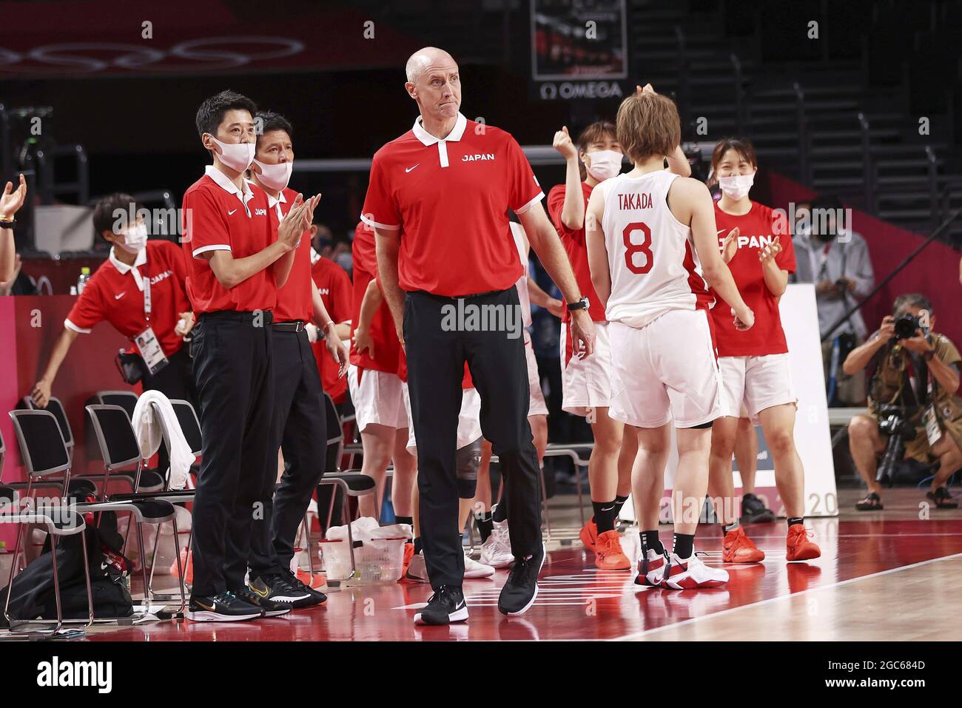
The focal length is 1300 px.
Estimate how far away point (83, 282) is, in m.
7.707
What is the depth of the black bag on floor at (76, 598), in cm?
485.2
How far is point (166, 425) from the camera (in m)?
5.066
